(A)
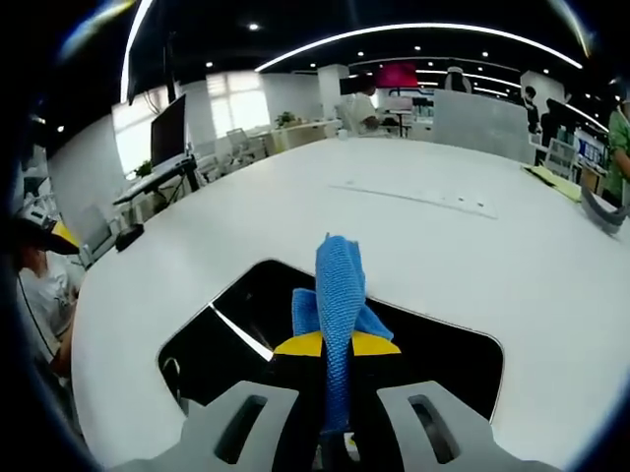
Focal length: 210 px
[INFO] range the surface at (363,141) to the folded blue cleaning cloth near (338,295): 0.84 m.
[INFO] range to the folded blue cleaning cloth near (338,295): 0.11 m.
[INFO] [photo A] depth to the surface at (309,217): 0.28 m.
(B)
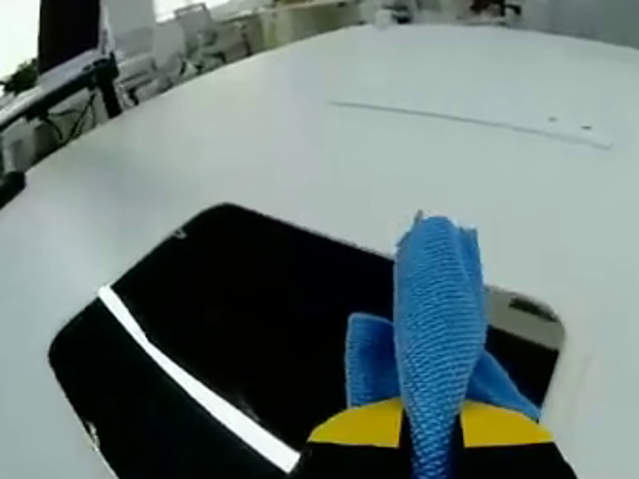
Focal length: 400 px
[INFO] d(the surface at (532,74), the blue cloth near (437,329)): 0.47 m.
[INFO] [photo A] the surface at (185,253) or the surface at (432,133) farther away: The surface at (432,133).
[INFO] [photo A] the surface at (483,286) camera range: 0.14 m.
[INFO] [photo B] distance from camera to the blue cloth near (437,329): 0.10 m.
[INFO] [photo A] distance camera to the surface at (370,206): 0.29 m.
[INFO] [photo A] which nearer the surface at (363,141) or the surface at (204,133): The surface at (363,141).
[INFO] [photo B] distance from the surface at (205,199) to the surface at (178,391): 0.17 m.
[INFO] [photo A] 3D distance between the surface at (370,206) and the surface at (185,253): 0.28 m.
